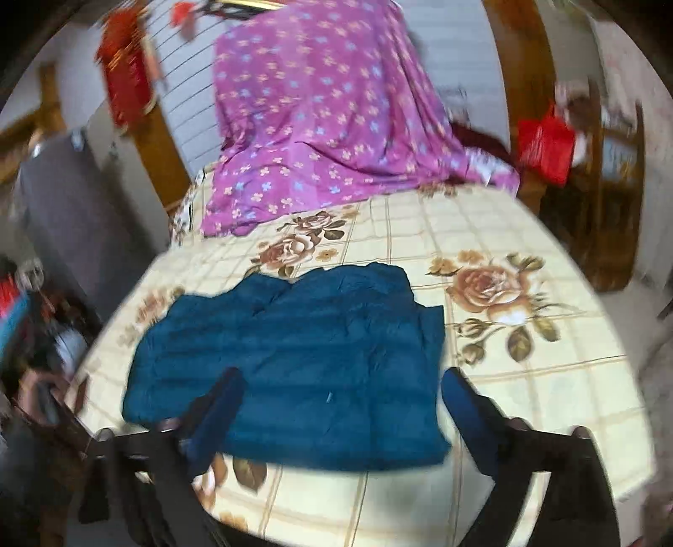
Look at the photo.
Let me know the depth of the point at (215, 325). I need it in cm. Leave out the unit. 40.3
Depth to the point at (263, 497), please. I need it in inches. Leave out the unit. 10.2
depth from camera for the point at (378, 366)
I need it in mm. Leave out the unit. 286
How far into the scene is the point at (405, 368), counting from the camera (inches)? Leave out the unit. 10.7
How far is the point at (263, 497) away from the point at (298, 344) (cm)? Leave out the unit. 22.0
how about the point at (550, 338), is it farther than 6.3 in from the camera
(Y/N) Y
